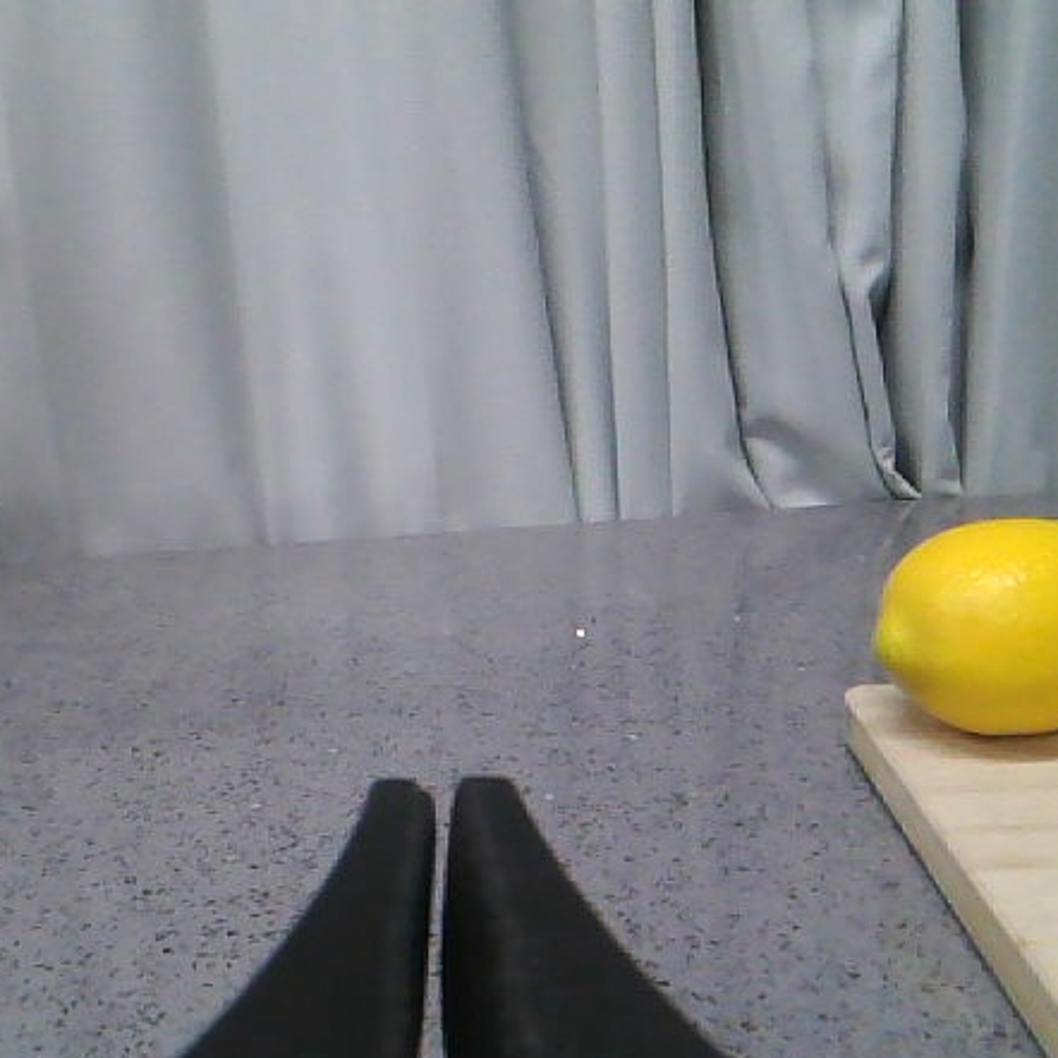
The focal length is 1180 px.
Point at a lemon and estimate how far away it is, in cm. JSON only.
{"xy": [1018, 623], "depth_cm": 33.2}
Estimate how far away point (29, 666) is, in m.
0.556
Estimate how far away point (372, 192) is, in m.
0.694
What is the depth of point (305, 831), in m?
0.382
